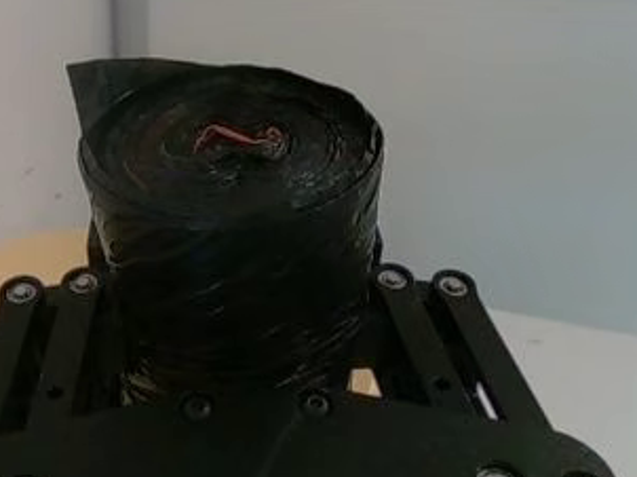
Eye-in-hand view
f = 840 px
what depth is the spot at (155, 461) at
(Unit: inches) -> 4.2
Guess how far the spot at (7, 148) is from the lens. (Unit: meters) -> 0.617
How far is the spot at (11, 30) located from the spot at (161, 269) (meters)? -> 0.527
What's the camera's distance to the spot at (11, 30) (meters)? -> 0.592
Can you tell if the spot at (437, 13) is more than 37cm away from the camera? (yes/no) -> Yes.
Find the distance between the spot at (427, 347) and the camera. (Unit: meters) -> 0.145
